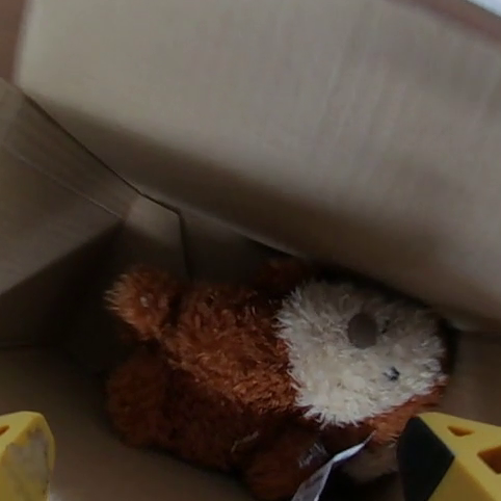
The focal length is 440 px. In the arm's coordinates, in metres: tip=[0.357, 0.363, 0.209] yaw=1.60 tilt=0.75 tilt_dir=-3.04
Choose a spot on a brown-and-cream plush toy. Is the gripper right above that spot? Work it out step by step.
Brown-and-cream plush toy: at (259, 378)
Going straight down, the gripper lands at: (255, 385)
Gap right in the image ≈ 0.002 m
Gap up in the image ≈ 0.003 m
Image right, in the arm's axes = (cos(yaw), sin(yaw)) = (cos(1.60), sin(1.60)) = (-0.029, 1.000)
Image up, in the arm's axes = (-sin(yaw), cos(yaw)) = (-1.000, -0.029)
Move = gap right * image right + gap up * image up = 0.002 * (-0.029, 1.000) + 0.003 * (-1.000, -0.029) = (-0.003, 0.002) m
Goal = tip + move = (0.357, 0.363) + (-0.003, 0.002) = (0.354, 0.365) m
Distance to move = sqrt((-0.003)^2 + 0.002^2) = 0.004 m
Lined up (within 0.02 m)? 0.004 < 0.02, so yes
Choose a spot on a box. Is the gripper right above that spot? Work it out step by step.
Box: at (210, 109)
Going straight down, the gripper lands at: (255, 385)
Gap right in the image ≈ -0.011 m
Gap up in the image ≈ 0.094 m
Image right, in the arm's axes = (cos(yaw), sin(yaw)) = (cos(1.60), sin(1.60)) = (-0.029, 1.000)
Image up, in the arm's axes = (-sin(yaw), cos(yaw)) = (-1.000, -0.029)
Move = gap right * image right + gap up * image up = -0.011 * (-0.029, 1.000) + 0.094 * (-1.000, -0.029) = (-0.094, -0.014) m
Goal = tip + move = (0.357, 0.363) + (-0.094, -0.014) = (0.263, 0.349) m
Distance to move = sqrt((-0.094)^2 + (-0.014)^2) = 0.095 m
Lined up (within 0.02 m)? 0.095 >= 0.02, so no
